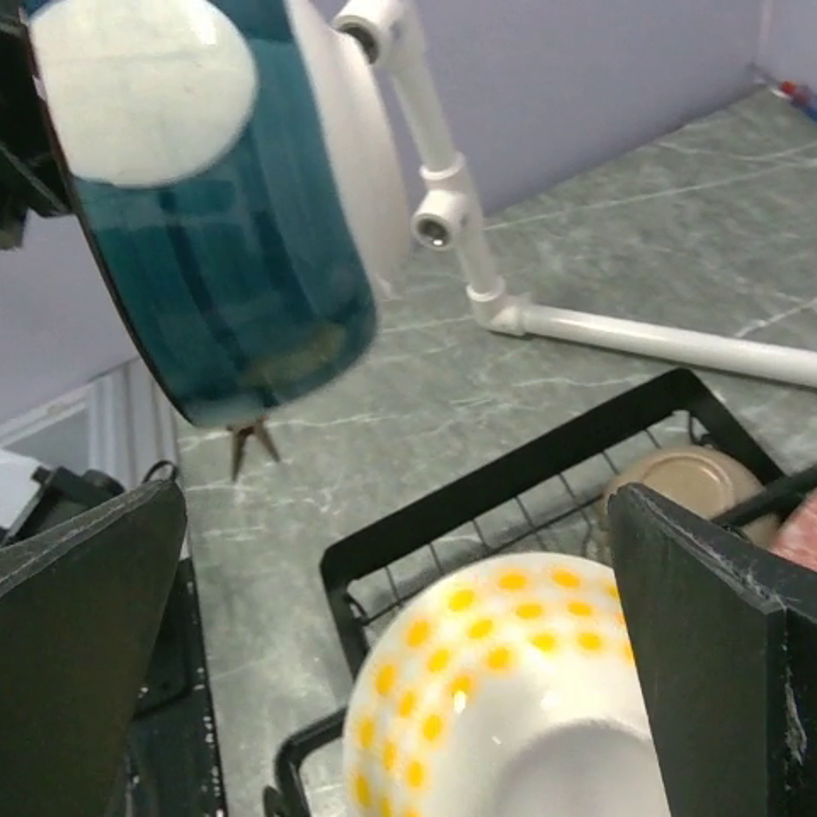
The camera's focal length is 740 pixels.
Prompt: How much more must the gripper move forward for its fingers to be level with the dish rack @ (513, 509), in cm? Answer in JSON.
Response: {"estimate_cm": 21.1}

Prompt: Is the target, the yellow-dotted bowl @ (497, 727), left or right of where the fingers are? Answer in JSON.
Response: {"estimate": "right"}

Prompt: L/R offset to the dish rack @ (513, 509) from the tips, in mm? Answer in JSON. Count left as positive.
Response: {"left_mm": -71}

